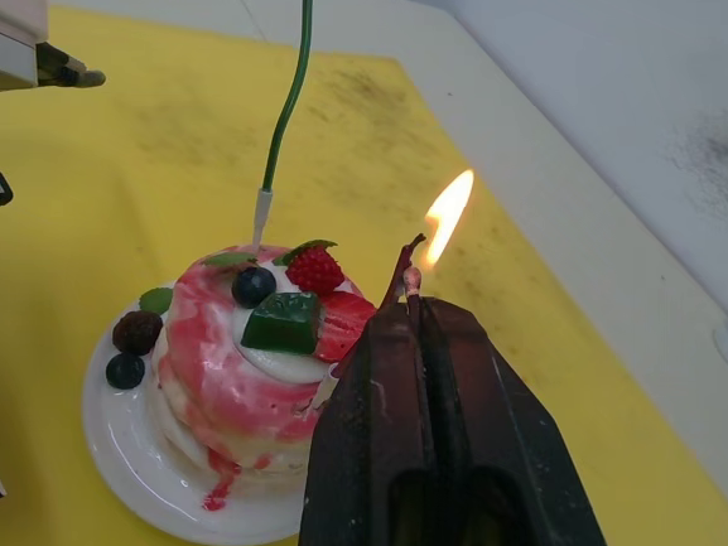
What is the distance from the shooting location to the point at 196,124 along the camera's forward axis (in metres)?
0.334

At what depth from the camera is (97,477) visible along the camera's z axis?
0.184m

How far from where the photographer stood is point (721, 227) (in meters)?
0.554

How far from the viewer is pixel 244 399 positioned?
15.6 cm

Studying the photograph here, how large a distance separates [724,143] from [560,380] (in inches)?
16.18

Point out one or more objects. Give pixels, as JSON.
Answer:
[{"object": "short dark match", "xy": [406, 273]}]

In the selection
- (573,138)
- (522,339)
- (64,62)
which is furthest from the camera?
(573,138)

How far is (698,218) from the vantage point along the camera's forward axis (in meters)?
0.572

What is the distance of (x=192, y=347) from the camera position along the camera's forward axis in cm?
16.2

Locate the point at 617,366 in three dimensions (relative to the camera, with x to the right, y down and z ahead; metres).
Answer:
(0.204, 0.075, 0.385)

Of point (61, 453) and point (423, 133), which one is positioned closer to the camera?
point (61, 453)

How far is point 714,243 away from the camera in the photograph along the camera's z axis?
0.560 meters

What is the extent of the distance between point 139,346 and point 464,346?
0.529ft

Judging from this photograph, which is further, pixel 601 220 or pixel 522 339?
pixel 601 220

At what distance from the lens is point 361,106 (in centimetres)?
45.6

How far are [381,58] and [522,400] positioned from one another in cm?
54.5

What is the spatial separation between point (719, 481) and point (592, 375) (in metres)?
0.122

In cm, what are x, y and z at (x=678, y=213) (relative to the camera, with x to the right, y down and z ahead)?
(39.0, -7.3, 59.1)
